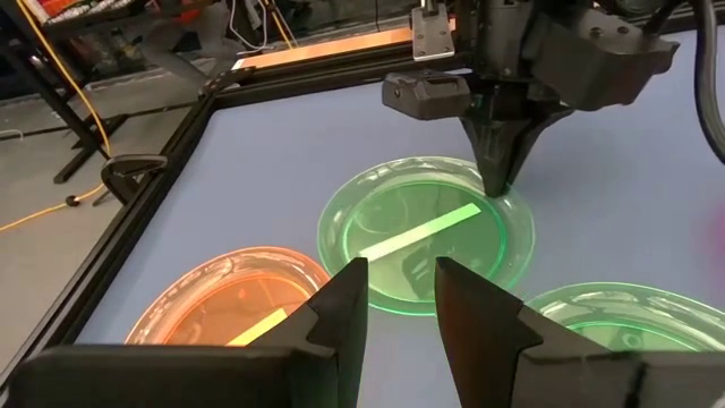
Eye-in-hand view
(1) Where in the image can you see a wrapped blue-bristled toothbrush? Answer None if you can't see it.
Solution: None
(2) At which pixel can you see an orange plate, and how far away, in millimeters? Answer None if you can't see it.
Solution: x=232, y=302, 266 mm
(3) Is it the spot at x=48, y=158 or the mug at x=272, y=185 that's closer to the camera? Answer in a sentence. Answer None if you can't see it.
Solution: None
